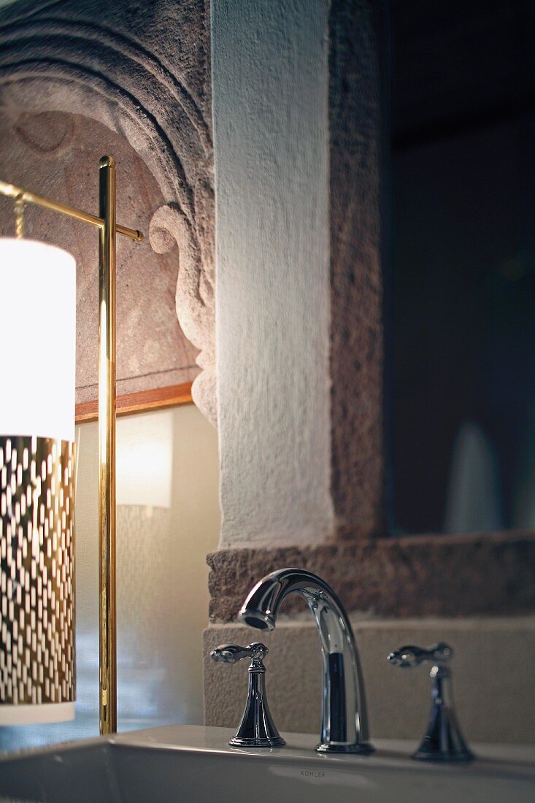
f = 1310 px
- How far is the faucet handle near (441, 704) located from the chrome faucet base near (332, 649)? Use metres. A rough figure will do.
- 0.1 m
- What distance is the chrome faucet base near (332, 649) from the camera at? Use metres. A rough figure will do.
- 1.2 m
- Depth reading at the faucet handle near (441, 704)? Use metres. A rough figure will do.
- 1.1 m
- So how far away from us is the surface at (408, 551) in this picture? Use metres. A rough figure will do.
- 1.2 m
